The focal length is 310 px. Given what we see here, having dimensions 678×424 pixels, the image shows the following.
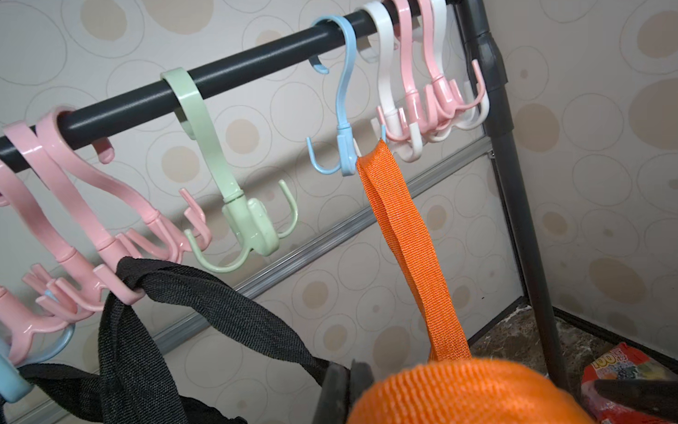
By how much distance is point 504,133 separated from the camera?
0.310 meters

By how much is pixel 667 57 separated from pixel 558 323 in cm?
56.1

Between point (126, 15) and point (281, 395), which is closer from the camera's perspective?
point (126, 15)

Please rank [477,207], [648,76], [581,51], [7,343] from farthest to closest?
[477,207], [581,51], [648,76], [7,343]

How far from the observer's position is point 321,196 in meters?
0.640

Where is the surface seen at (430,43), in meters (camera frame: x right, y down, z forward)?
(0.079, -0.135, 0.262)

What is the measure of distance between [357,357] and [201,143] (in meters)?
0.649

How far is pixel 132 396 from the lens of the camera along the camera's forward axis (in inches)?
7.93

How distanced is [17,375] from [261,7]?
0.558 meters

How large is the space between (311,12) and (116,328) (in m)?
0.572

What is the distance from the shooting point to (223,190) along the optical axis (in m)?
0.222

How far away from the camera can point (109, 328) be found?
200 mm

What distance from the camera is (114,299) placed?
201 millimetres

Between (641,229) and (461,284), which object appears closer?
(641,229)

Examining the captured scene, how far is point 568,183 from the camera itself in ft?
2.172

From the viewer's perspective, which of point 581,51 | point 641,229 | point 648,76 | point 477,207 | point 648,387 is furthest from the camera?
point 477,207

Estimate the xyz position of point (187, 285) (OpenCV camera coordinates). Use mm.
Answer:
(-89, 40, 187)

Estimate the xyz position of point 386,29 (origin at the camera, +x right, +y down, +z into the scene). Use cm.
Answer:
(3.7, -13.1, 23.5)

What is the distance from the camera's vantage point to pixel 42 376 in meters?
0.197

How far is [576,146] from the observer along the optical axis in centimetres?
61.1

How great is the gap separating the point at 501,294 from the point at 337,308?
0.490m

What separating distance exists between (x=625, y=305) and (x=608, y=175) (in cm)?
29.8

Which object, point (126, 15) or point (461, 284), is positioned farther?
point (461, 284)
